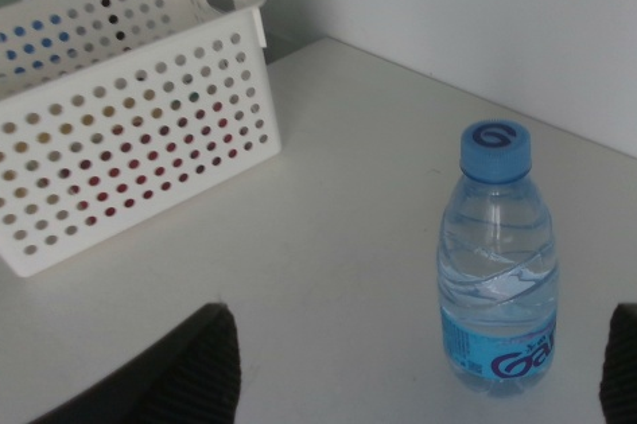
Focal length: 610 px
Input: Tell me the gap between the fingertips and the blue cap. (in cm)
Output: I'd put it at 17.4 cm.
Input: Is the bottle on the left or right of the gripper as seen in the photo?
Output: Right, I think.
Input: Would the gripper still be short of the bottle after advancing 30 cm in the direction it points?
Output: Nope.
